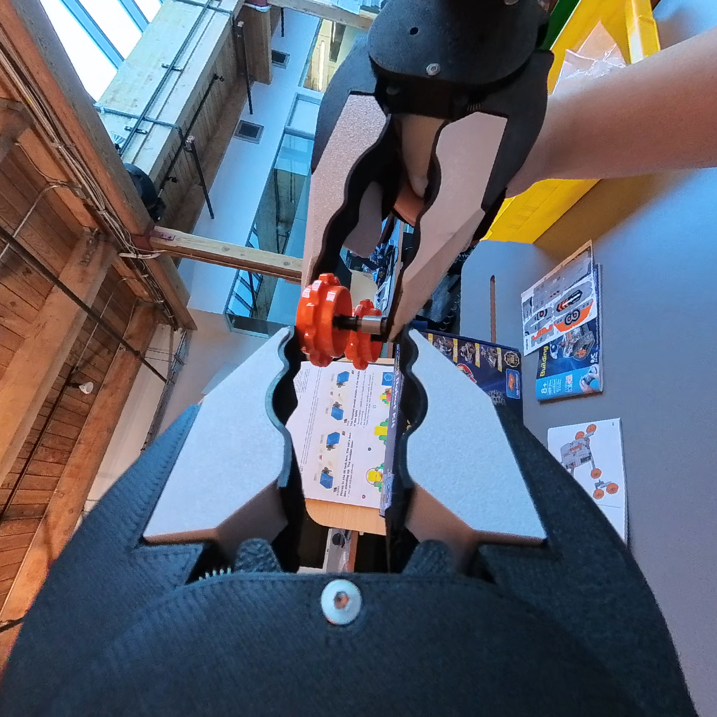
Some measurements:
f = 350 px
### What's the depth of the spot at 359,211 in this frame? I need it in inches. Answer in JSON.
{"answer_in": 7.1}

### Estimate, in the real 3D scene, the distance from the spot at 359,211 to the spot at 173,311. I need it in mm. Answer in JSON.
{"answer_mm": 5074}

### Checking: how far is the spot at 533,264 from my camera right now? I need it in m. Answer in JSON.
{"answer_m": 0.660}

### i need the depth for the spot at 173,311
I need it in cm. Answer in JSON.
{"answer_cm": 457.2}

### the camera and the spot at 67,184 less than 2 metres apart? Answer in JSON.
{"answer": false}

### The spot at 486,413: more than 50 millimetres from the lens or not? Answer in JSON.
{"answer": true}

